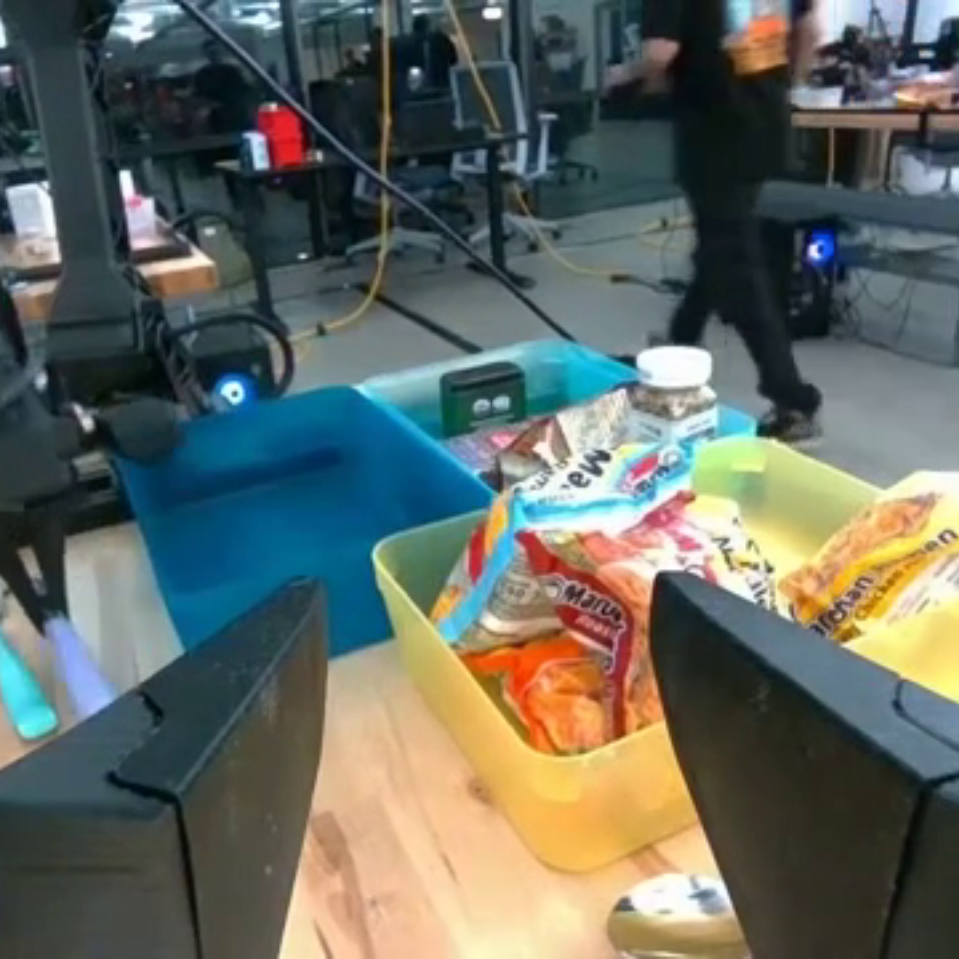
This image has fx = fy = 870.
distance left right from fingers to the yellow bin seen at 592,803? right 5.1 centimetres
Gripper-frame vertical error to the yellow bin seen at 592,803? down 16.6 centimetres
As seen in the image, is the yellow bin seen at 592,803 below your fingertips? yes
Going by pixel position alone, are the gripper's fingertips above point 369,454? no
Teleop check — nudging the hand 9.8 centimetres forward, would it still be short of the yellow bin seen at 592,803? yes
